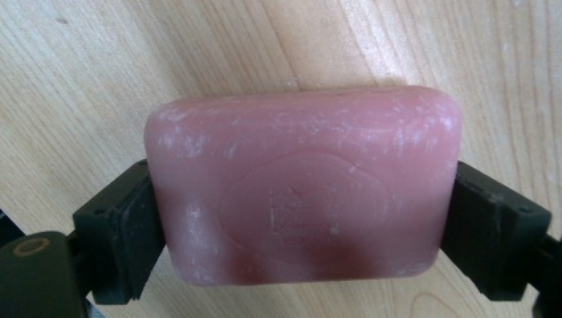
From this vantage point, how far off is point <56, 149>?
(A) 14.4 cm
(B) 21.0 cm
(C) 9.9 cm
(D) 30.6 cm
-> C
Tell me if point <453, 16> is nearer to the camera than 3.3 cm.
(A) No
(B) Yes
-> A
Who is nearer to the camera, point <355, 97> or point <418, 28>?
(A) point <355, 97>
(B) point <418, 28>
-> A
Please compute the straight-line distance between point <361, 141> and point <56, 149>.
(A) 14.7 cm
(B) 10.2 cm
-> B
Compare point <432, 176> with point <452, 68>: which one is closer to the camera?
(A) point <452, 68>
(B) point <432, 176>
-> B
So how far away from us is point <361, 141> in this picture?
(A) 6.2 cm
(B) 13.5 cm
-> A
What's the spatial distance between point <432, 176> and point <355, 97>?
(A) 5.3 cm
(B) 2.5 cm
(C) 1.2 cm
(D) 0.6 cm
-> B
